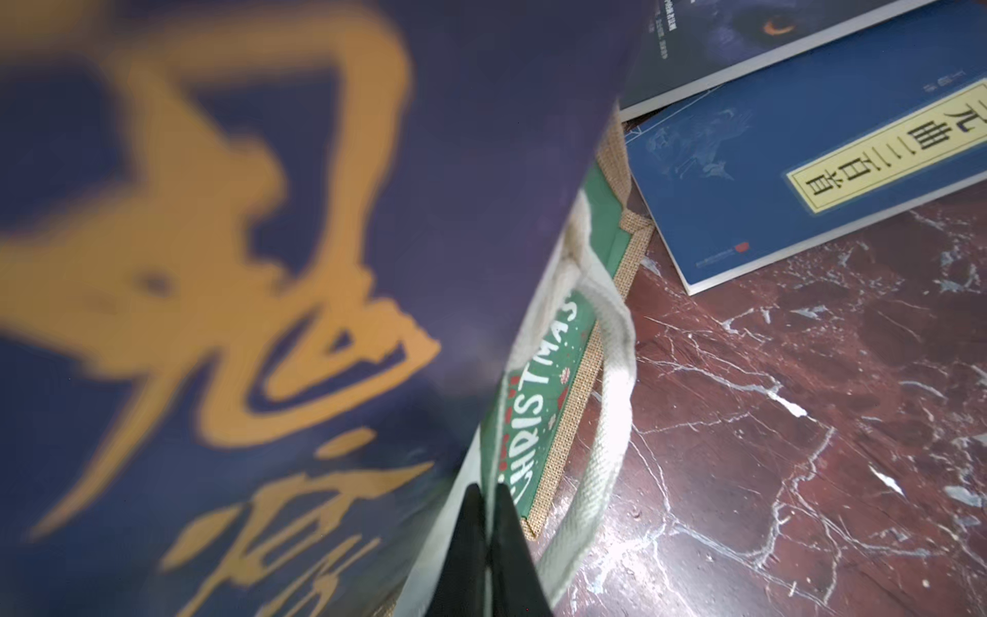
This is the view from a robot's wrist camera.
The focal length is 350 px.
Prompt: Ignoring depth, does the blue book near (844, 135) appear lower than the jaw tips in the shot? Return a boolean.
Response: False.

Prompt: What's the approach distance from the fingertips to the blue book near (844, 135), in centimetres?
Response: Depth-wise, along the approach, the blue book near (844, 135) lies in front of the fingers by 17.0 centimetres.

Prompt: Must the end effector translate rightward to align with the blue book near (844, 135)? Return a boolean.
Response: True

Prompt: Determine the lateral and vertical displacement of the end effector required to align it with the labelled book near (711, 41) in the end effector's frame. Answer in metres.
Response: The sideways and vertical offset from the gripper's axis to the labelled book near (711, 41) is 0.158 metres right and 0.133 metres up.

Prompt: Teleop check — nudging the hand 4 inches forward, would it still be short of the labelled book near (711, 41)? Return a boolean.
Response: True

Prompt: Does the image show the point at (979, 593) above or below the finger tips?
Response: In the image, the point at (979, 593) is below the finger tips.

